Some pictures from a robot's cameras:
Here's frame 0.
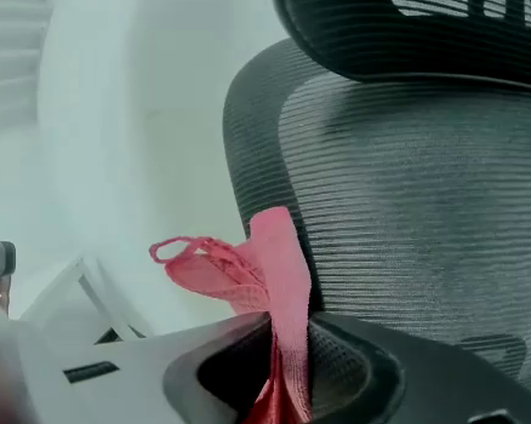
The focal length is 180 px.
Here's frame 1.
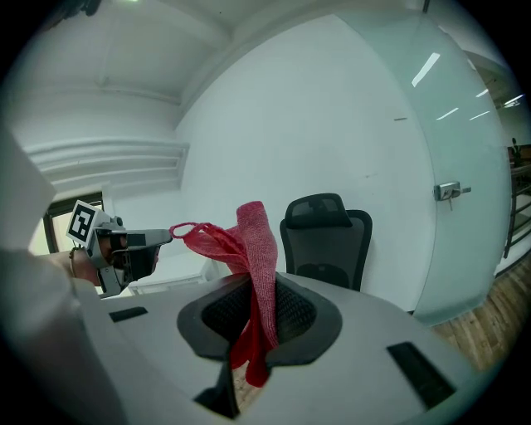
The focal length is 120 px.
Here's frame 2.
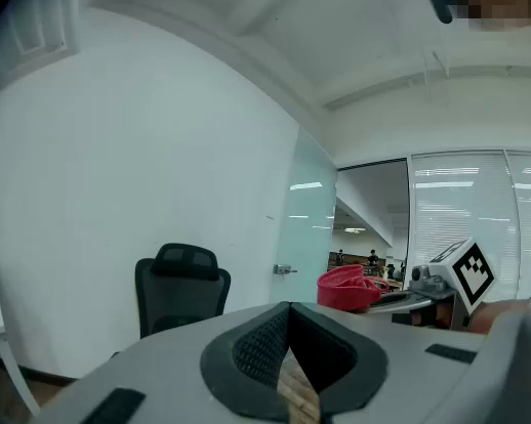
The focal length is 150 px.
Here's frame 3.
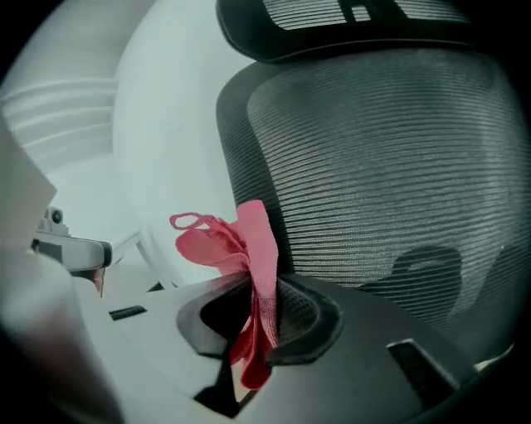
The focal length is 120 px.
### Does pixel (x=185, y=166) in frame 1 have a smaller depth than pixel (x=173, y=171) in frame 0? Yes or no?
no

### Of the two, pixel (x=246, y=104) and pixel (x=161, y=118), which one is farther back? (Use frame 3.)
pixel (x=161, y=118)

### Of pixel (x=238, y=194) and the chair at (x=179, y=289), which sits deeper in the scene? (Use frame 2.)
pixel (x=238, y=194)

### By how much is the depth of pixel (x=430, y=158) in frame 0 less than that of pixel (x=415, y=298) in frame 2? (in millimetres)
33 mm

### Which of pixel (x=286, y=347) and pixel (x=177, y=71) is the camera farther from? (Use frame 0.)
pixel (x=177, y=71)

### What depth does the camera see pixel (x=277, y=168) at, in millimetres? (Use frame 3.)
approximately 130 mm

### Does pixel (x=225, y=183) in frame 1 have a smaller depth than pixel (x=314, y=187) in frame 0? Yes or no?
no

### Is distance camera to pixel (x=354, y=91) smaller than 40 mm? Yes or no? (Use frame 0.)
no

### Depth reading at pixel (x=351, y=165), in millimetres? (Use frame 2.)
approximately 1793 mm

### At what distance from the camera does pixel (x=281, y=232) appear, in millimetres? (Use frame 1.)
approximately 828 mm

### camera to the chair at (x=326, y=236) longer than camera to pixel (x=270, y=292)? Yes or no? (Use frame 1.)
yes

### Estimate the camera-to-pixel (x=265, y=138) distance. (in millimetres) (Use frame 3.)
approximately 133 mm

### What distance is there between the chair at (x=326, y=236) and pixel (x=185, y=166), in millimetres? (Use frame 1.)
approximately 1771 mm

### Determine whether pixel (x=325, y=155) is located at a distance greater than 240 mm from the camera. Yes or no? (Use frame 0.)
no

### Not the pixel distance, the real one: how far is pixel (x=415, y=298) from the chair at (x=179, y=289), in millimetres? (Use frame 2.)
approximately 954 mm

